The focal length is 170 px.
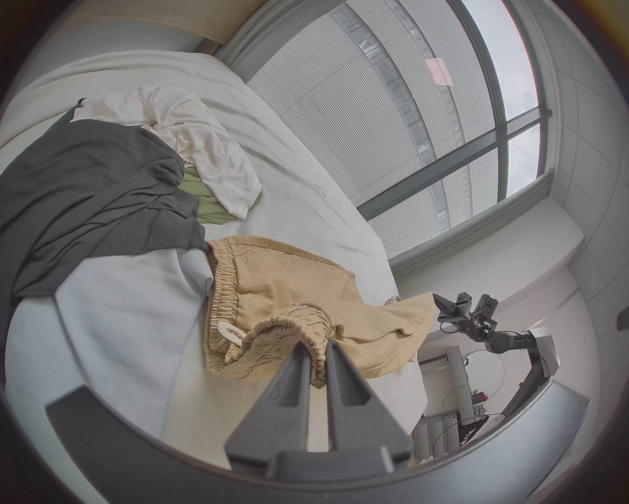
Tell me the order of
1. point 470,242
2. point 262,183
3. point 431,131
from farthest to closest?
point 470,242, point 431,131, point 262,183

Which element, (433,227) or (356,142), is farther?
(433,227)

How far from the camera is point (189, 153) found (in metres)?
0.199

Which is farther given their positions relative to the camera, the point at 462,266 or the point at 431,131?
the point at 462,266

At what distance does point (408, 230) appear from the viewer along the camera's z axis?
161.4 cm

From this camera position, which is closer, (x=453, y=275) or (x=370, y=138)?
(x=370, y=138)

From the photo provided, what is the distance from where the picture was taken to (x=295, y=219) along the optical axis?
431 millimetres

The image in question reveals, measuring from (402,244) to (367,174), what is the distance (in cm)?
92.4

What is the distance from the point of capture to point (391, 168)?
1248mm

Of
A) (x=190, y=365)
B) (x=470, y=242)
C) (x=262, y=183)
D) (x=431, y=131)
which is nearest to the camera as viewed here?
(x=190, y=365)

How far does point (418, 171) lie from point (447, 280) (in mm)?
1267

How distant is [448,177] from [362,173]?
799 mm

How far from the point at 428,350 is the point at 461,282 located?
1102mm

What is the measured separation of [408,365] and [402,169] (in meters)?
1.411

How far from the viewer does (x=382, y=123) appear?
38.56 inches

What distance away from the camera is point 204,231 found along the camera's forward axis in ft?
0.634

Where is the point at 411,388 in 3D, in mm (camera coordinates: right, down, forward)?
(458, 634, 592)

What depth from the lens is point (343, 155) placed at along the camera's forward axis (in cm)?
115.8

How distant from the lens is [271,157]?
46.8 cm

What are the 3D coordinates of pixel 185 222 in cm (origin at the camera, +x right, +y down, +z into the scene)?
(-15.2, -3.5, 16.9)

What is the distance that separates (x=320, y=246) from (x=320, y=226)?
0.302 ft

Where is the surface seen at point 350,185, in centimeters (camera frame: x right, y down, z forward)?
(30.5, -55.6, 135.4)

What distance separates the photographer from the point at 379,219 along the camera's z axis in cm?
152.0
